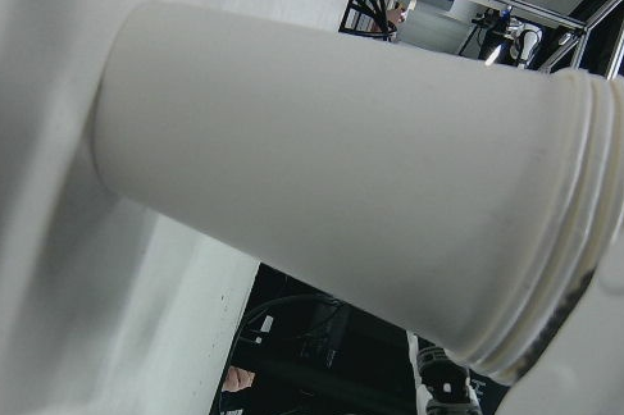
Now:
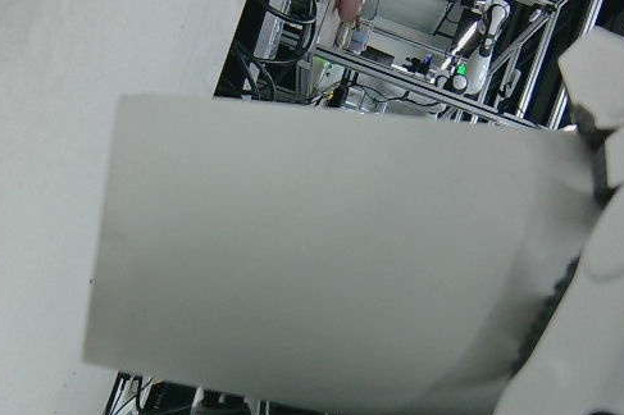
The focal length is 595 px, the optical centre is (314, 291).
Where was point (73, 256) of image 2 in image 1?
[219, 276]
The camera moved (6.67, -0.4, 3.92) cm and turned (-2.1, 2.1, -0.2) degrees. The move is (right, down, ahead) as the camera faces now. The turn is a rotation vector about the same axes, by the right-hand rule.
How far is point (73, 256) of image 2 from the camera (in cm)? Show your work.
Match in image 1: (219, 276)
Lens distortion: small
With the camera's turn undone = (219, 276) rotated by (2.1, -2.1, 0.2) degrees = (196, 254)
Disparity in x = 196 - 73 = 123 px
Pixels from centre = 196 - 314 = -118 px
Depth = (focal length * move right - pixels from centre * move ahead) / disparity = (595 * 6.67 - (-118) * 3.92) / 123 = (3968.65 - (-462.56)) / 123 = 4431.21 / 123 = 36.0 cm
